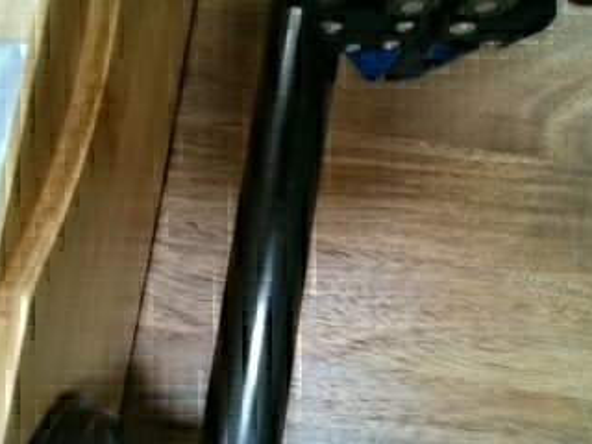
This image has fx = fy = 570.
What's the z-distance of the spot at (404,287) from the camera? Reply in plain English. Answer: From the viewpoint of this photo, the spot at (404,287) is 8.5 inches away.
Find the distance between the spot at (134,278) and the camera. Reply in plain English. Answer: The spot at (134,278) is at a depth of 7.9 inches.
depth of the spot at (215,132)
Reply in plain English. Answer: The spot at (215,132) is at a depth of 8.9 inches.
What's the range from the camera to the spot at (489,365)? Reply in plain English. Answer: The distance between the lens and the spot at (489,365) is 8.4 inches.
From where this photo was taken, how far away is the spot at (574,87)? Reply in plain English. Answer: From where the picture was taken, the spot at (574,87) is about 8.9 inches away.
